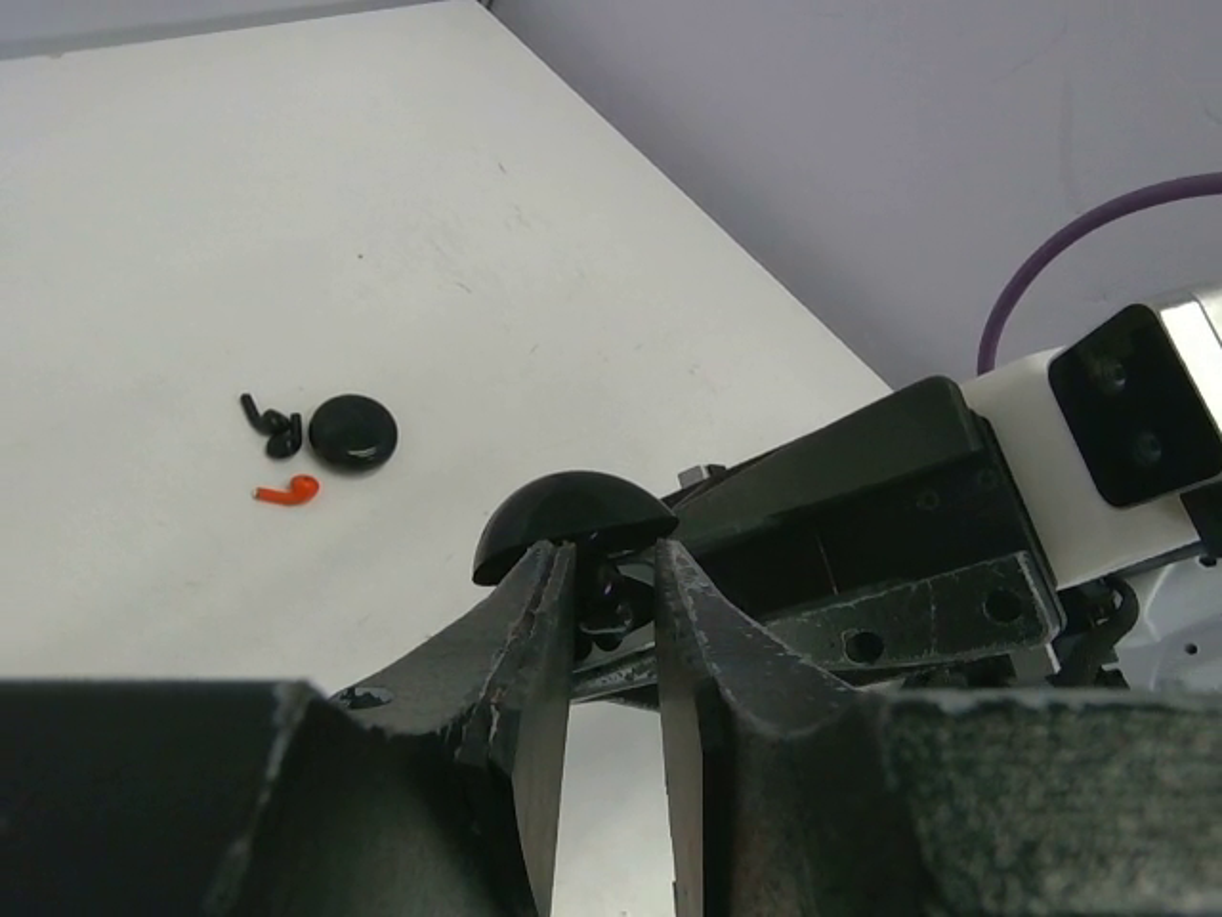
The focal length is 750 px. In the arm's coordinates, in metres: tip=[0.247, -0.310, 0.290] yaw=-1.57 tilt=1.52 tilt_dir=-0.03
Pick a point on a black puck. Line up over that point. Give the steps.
Black puck: pixel (354, 434)
Spot straight below the gripper: (591, 579)
Gap right in the image ~ -0.053 m
Gap up in the image ~ 0.192 m
Image right, in the arm's axes = (cos(yaw), sin(yaw)) = (cos(-1.57), sin(-1.57)) = (0.001, -1.000)
Image up, in the arm's axes = (-sin(yaw), cos(yaw)) = (1.000, 0.001)
Move = gap right * image right + gap up * image up = -0.053 * (0.001, -1.000) + 0.192 * (1.000, 0.001) = (0.192, 0.053) m
Goal = tip + move = (0.247, -0.310) + (0.192, 0.053) = (0.439, -0.257) m
Distance to move = sqrt(0.192**2 + 0.053**2) = 0.199 m
Lined up before the move (within 0.02 m)? 0.199 >= 0.02, so no
